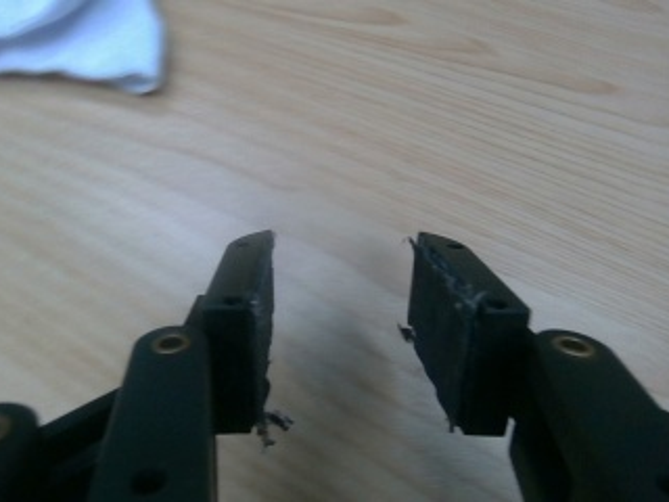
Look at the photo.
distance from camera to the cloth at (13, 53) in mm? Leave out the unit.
148
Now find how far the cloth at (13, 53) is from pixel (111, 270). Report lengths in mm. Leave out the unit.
92
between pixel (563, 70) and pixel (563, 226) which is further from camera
pixel (563, 70)
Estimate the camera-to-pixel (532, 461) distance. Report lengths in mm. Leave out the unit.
67
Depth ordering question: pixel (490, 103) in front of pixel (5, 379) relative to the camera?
nope
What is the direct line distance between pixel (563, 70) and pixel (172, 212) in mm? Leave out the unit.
156
